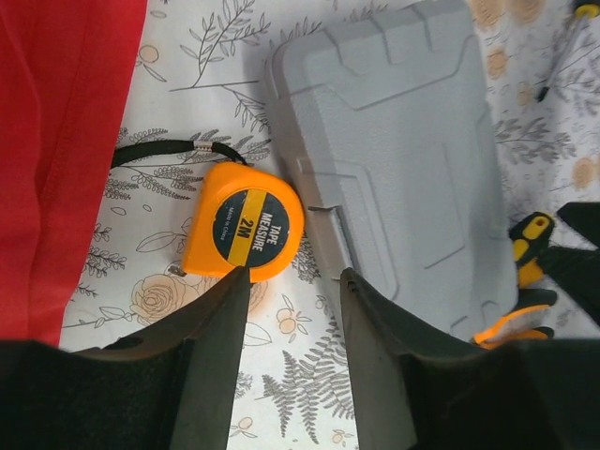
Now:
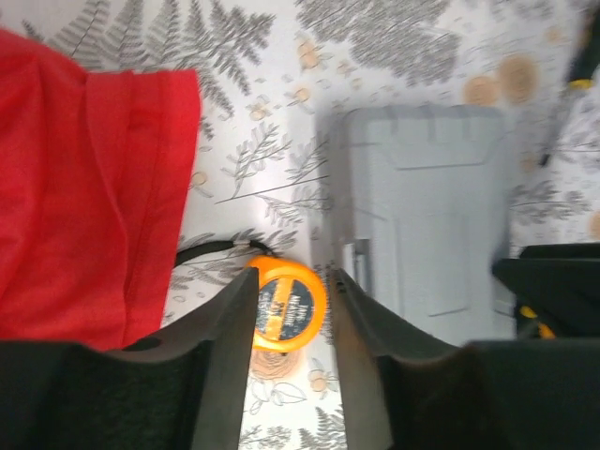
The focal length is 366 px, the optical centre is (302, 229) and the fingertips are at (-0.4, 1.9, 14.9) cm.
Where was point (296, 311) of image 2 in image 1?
[267, 233]
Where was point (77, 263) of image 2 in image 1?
out of view
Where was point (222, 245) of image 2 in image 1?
[177, 145]
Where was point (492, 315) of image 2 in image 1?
[491, 246]
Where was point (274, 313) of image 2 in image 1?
[241, 233]
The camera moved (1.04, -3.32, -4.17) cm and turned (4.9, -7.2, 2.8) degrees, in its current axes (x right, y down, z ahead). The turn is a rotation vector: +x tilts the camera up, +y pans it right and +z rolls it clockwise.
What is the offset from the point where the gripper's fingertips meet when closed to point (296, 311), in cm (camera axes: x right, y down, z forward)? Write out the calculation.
In image 1: (267, 233)
Lens distortion: small
Corrected for the turn = (267, 233) rotated by (-4.9, 7.2, -2.8) degrees = (314, 265)
Disparity in y = 265 - 311 = -46 px
Pixels from centre = 265 - 229 = 36 px
Depth = (focal length * move down - pixels from centre * move ahead) / disparity = (366 * (-3.32) - 36 * (-4.17)) / (-46) = (-1215.12 - (-150.12)) / (-46) = -1065 / (-46) = 23.2 cm
Right of the camera = (x - centre x) * depth / focal length = (296 - 302) * 23.2 / 366 = -0.4 cm
Down from the camera = (y - centre y) * depth / focal length = (311 - 229) * 23.2 / 366 = 5.2 cm
From the fingertips = (right, down, depth) - fingertips = (-0.4, 5.2, 23.2) - (-0.4, 1.9, 14.9) = (0.0, 3.3, 8.3) cm
Is that point where the fingertips would close? no
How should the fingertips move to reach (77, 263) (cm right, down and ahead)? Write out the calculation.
In image 1: out of view, so can't triangulate
Depth ~ 19.5 cm
Right of the camera = (x - centre x) * depth / focal length = (77 - 302) * 19.5 / 366 = -12.0 cm
Down from the camera = (y - centre y) * depth / focal length = (263 - 229) * 19.5 / 366 = 1.8 cm
From the fingertips = (right, down, depth) - fingertips = (-12.0, 1.8, 19.5) - (-0.4, 1.9, 14.9) = (-11.6, -0.1, 4.6) cm
Is that point where the fingertips would close? no
